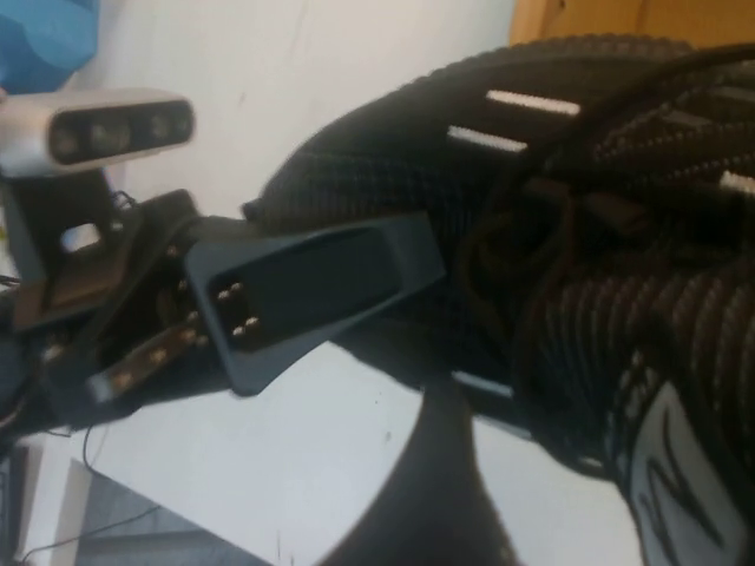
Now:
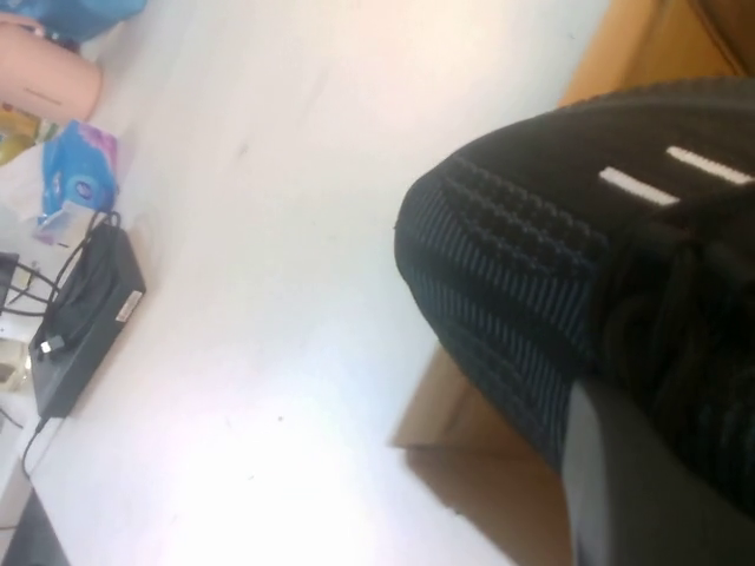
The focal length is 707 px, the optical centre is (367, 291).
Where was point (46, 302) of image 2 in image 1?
hidden
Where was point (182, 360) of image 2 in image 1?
hidden
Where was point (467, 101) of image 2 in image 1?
out of view
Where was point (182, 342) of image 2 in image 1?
hidden
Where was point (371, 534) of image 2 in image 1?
hidden
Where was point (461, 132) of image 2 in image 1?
out of view
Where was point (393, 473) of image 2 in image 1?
hidden
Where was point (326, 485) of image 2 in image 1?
hidden
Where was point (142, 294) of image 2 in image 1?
hidden
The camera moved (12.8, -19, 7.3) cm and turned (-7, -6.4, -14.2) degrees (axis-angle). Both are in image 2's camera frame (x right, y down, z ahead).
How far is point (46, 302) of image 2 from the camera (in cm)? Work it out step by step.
In image 1: hidden, so can't triangulate
Depth by eye ~ 88.5 cm
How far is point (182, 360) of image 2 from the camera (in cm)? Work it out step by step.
In image 1: hidden, so can't triangulate
Depth by eye ~ 68.9 cm
